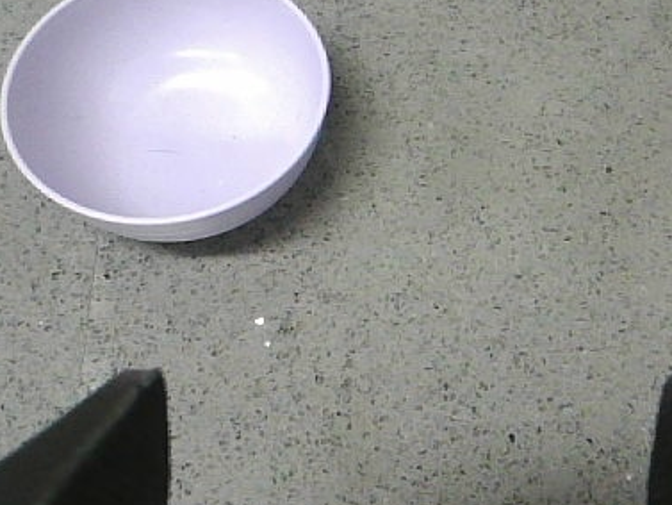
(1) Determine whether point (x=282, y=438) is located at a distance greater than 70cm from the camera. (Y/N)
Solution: N
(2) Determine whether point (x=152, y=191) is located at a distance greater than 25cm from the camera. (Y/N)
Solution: Y
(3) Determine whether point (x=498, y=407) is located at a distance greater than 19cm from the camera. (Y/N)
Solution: Y
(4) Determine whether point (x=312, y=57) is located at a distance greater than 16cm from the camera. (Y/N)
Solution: Y
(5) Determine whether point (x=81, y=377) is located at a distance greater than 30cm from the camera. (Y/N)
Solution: Y
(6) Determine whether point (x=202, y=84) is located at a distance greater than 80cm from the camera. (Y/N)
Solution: N
